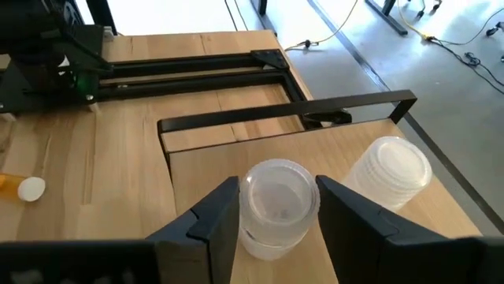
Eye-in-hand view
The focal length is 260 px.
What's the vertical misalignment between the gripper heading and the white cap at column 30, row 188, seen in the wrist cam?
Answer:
down 9.3 cm
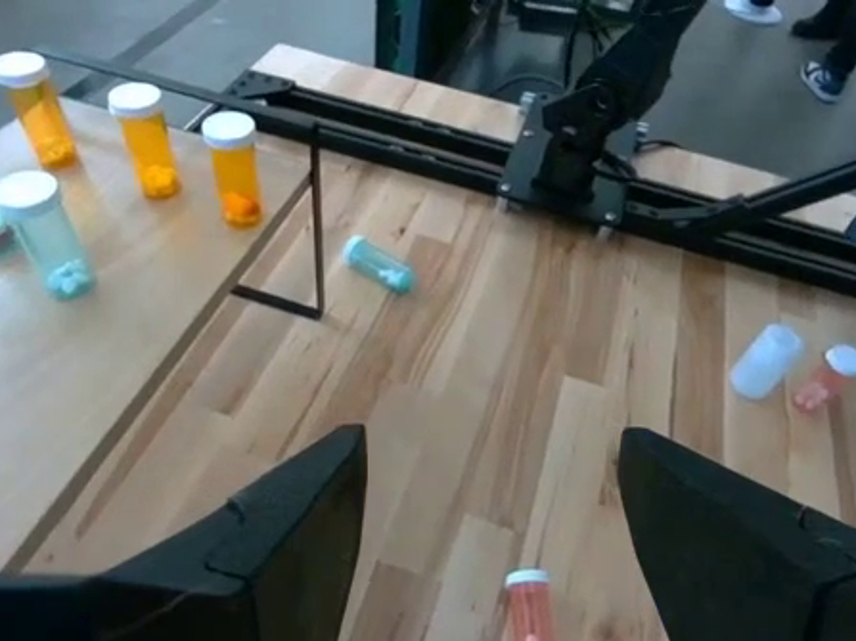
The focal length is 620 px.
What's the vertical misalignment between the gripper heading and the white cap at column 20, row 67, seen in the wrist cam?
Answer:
up 8.6 cm
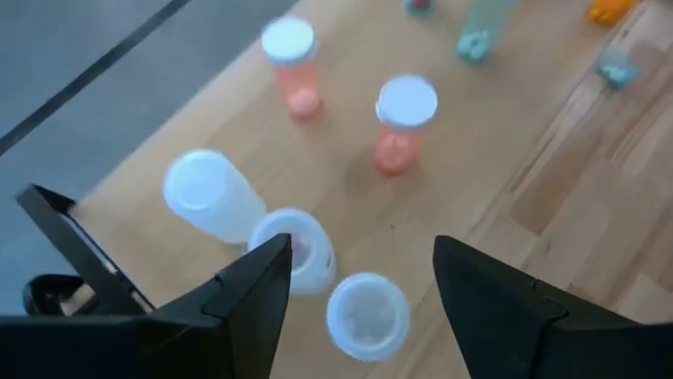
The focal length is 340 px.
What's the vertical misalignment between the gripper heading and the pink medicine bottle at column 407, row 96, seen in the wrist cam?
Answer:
up 4.4 cm
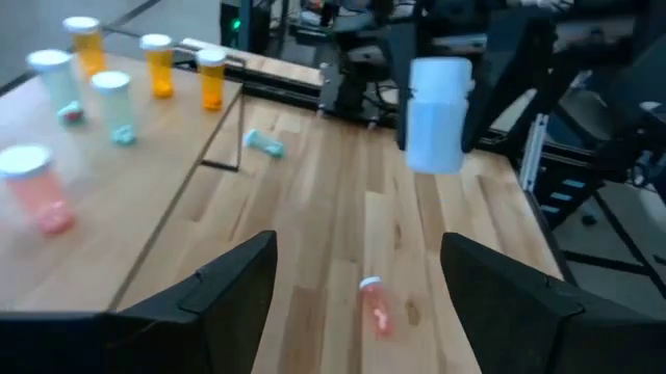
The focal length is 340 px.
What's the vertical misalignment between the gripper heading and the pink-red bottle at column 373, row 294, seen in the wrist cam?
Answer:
down 21.0 cm
